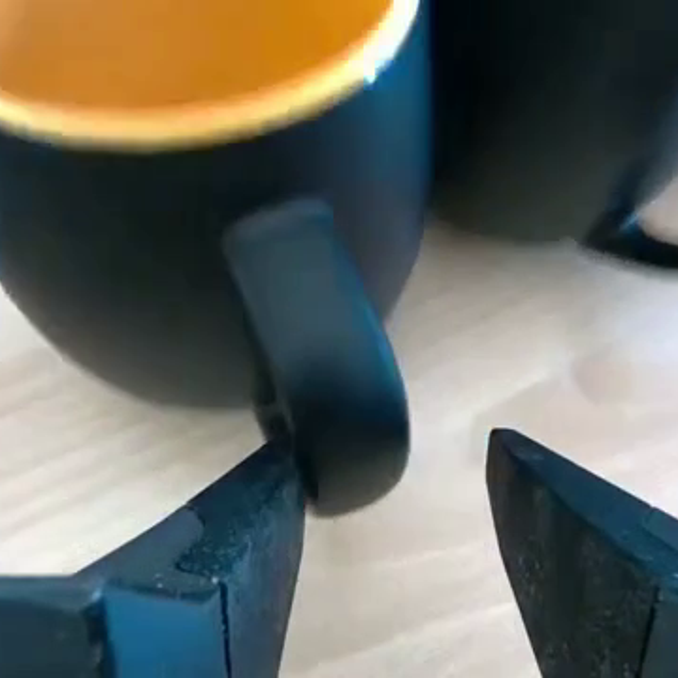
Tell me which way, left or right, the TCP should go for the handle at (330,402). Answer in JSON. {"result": "left"}
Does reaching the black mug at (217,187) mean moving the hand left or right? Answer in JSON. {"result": "left"}
